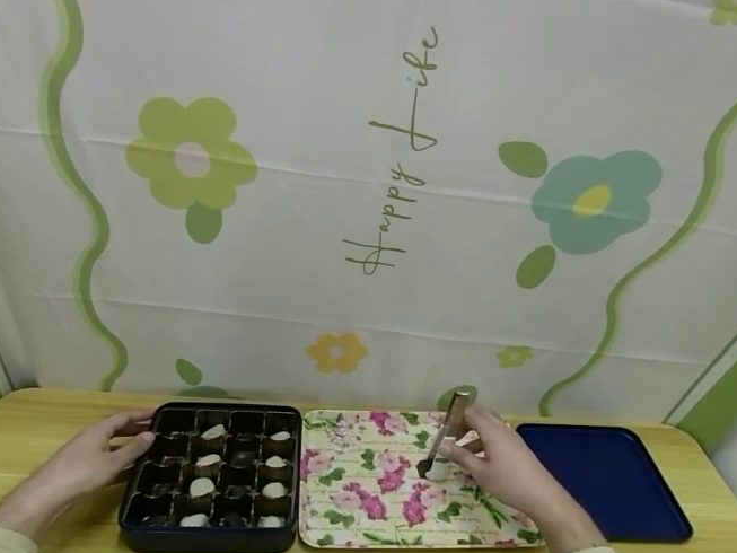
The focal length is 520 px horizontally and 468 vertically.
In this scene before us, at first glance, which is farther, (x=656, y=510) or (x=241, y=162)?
(x=656, y=510)

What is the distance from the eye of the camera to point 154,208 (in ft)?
1.827

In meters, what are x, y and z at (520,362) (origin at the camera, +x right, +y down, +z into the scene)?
(0.208, 0.131, 0.712)

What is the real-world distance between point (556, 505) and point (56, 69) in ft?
2.095

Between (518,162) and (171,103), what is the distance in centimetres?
33.9

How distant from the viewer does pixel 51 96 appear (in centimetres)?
48.8

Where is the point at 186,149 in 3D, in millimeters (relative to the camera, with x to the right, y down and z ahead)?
(-178, -136, 519)

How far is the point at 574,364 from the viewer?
71.5 cm

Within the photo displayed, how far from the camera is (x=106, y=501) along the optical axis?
0.560 meters

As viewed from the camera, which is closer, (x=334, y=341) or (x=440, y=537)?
(x=440, y=537)

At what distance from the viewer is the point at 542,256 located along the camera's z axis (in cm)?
61.1

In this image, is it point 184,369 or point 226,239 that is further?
point 184,369

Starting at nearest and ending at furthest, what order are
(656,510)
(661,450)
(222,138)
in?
(222,138), (656,510), (661,450)

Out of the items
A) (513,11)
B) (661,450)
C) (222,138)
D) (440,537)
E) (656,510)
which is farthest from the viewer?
(661,450)

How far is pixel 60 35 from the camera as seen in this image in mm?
458

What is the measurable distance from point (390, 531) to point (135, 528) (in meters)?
0.279

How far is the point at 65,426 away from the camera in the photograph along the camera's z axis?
25.89 inches

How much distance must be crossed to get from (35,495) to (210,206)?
346 millimetres

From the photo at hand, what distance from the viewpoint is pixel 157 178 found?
53.8 cm

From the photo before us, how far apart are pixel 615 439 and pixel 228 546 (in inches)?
22.13

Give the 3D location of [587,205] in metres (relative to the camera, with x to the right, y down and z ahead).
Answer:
(0.233, -0.082, 0.571)

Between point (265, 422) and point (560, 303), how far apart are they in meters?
0.406

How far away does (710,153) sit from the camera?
538 mm
